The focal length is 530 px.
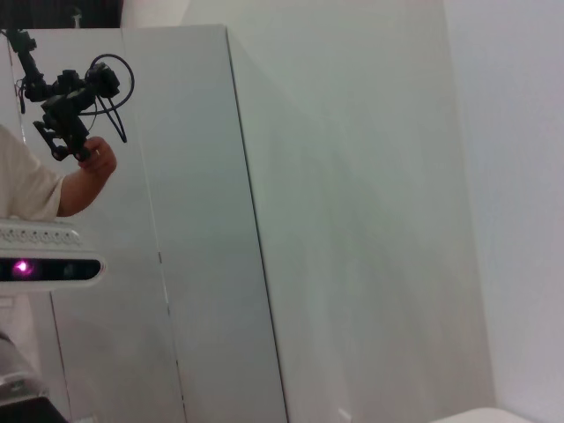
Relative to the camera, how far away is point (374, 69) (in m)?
1.083

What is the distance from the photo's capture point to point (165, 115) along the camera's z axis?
163.4 centimetres

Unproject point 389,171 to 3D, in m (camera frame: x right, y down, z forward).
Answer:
(0.207, -0.085, 1.084)

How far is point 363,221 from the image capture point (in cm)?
119.6

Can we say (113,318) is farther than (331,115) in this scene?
Yes

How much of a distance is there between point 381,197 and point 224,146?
717mm

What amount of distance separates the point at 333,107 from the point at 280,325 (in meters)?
0.752

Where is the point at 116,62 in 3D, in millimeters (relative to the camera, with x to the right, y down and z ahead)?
(-507, -448, 1592)

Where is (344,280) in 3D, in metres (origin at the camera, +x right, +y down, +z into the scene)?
(0.137, 0.165, 1.305)

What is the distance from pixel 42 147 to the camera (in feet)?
4.872

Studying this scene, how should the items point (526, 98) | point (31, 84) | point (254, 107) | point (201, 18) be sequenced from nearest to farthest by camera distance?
point (526, 98), point (31, 84), point (254, 107), point (201, 18)

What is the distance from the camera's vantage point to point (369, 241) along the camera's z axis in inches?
46.67

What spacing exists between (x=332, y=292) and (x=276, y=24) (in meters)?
0.723

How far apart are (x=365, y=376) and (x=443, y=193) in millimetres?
546

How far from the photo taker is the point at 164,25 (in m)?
2.314

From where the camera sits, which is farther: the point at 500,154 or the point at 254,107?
the point at 254,107

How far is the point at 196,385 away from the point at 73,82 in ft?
3.169

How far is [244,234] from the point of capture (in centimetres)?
170.2

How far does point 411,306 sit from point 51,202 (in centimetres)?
77.8

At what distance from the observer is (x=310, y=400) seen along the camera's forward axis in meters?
1.560

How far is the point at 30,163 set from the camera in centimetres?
112.5

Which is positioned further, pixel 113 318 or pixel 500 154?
pixel 113 318

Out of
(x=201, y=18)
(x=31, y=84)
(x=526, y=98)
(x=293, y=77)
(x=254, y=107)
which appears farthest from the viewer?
(x=201, y=18)
